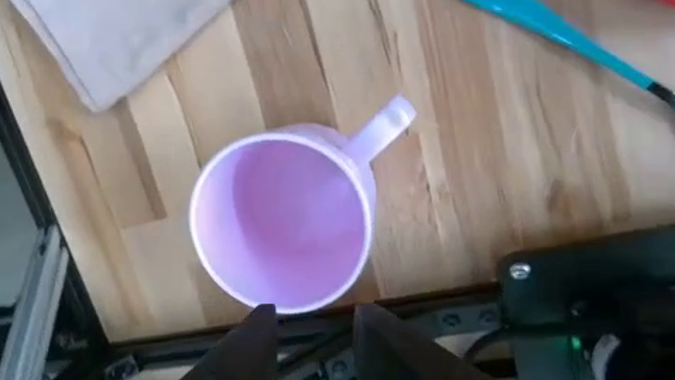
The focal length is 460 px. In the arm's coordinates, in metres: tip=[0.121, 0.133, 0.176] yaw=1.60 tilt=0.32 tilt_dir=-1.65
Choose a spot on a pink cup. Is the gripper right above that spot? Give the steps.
Pink cup: pixel (284, 198)
Going straight down, the gripper lands at: (368, 220)
Offset right in the picture ≈ -0.063 m
Offset up in the picture ≈ -0.012 m (as if seen from straight overhead; perspective puts the point's pixel above the landing spot)
Picture right, in the arm's axes = (cos(yaw), sin(yaw)) = (cos(1.60), sin(1.60)) = (-0.029, 1.000)
Picture up, in the arm's axes = (-sin(yaw), cos(yaw)) = (-1.000, -0.029)
Move = offset right × picture right + offset up × picture up = -0.063 × (-0.029, 1.000) + (-0.012) × (-1.000, -0.029) = (0.014, -0.063) m
Goal = tip + move = (0.121, 0.133) + (0.014, -0.063) = (0.135, 0.070) m
Length of the move = √(0.014² + (-0.063)²) = 0.065 m
Lined up (within 0.02 m)? 0.065 ≥ 0.02, so no
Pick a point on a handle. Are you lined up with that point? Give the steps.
Handle: pixel (510, 10)
Going straight down, the gripper lands at: (368, 220)
Offset right in the picture ≈ 0.056 m
Offset up in the picture ≈ 0.093 m
Picture right, in the arm's axes = (cos(yaw), sin(yaw)) = (cos(1.60), sin(1.60)) = (-0.029, 1.000)
Picture up, in the arm's axes = (-sin(yaw), cos(yaw)) = (-1.000, -0.029)
Move = offset right × picture right + offset up × picture up = 0.056 × (-0.029, 1.000) + 0.093 × (-1.000, -0.029) = (-0.095, 0.053) m
Goal = tip + move = (0.121, 0.133) + (-0.095, 0.053) = (0.026, 0.186) m
Length of the move = √((-0.095)² + 0.053²) = 0.109 m
Lined up (within 0.02 m)? 0.109 ≥ 0.02, so no
